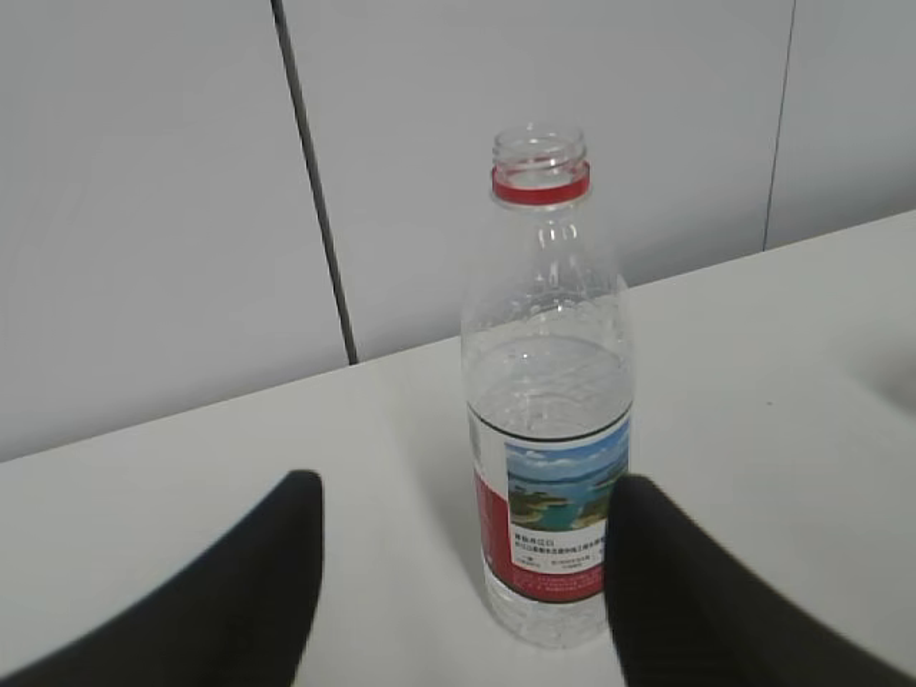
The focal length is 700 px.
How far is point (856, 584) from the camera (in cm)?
32.3
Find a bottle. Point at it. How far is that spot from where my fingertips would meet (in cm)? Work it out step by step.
Where the fingertips would meet: pixel (471, 505), depth: about 12.0 cm
Bottle: pixel (546, 342), depth: about 24.2 cm
Ahead = object depth - fingertip depth = 24.2 - 12.0 = 12.2 cm
Right of the fingertips: about 2.8 cm
Down from the fingertips: about -2.4 cm
Total distance = sqrt(ahead^2 + right^2 + down^2) = sqrt(12.2^2 + 2.8^2 + (-2.4)^2) = 12.7 cm
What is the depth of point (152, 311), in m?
0.48
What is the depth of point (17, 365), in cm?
46.2
